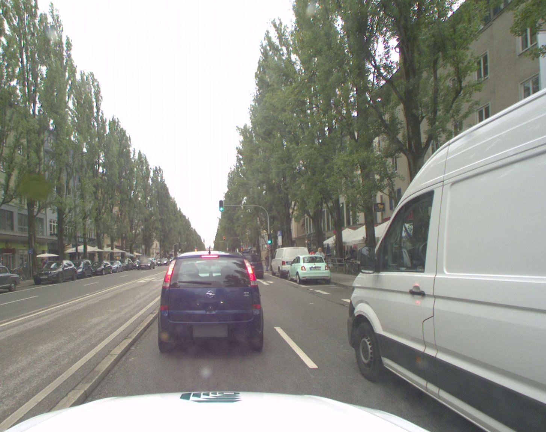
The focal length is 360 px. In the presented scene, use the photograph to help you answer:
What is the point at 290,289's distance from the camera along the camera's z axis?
624 inches

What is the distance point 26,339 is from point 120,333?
160cm

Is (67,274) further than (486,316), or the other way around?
(67,274)

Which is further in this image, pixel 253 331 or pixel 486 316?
pixel 253 331

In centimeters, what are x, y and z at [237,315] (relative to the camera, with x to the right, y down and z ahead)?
(-54, 146, 531)

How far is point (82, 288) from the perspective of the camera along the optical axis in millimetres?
18132

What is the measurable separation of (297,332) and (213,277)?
2.28 m

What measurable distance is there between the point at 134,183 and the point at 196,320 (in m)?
66.2

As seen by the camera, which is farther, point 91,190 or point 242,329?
point 91,190

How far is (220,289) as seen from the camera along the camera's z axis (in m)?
5.31

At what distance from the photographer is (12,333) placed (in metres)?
6.08

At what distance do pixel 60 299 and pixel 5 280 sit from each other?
22.5 ft

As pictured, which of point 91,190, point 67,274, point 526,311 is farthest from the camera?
point 91,190

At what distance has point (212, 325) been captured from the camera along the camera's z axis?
5133mm

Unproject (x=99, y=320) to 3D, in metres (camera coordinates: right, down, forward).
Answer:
(-3.93, 2.32, 7.54)

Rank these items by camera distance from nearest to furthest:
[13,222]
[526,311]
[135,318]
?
[526,311], [135,318], [13,222]

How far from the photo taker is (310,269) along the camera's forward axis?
18782mm

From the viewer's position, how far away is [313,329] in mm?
7336

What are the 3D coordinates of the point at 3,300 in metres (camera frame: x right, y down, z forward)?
(-11.27, 3.41, 13.25)

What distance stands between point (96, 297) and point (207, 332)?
868 cm

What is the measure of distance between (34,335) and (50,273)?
2044cm

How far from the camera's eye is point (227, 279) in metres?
5.63

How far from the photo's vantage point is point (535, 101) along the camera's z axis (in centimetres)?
264
